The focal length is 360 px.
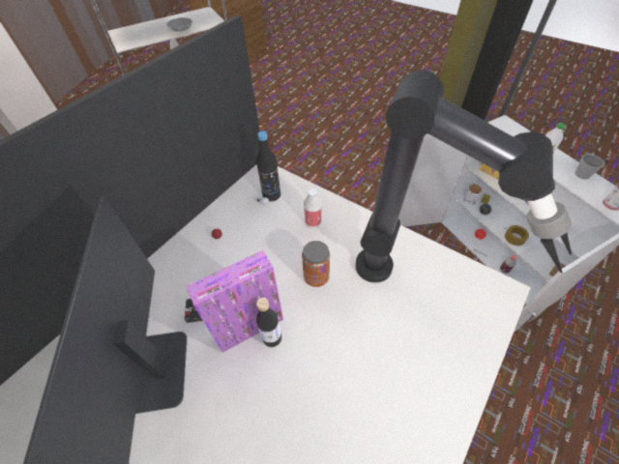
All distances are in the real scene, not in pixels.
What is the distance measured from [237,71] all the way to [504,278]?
1154 mm

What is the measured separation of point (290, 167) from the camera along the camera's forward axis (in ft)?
9.508

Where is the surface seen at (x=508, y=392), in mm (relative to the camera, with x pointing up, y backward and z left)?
(-807, -1827, -995)

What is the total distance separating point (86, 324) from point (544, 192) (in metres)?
0.971

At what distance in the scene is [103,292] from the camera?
2.692 ft

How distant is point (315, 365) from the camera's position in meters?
1.062

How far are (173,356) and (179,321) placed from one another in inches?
4.55

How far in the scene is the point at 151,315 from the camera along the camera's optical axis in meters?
1.175

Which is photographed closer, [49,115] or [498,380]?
[49,115]

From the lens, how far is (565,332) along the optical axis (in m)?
2.011

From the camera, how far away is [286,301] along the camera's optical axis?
3.916 feet

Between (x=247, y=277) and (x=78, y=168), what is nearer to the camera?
(x=247, y=277)

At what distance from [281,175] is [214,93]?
1.486 ft

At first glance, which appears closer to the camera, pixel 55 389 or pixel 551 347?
pixel 55 389

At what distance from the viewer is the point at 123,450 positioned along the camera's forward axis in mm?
813

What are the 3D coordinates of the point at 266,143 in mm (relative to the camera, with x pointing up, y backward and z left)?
(310, -1276, 151)

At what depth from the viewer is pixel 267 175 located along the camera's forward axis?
53.42 inches
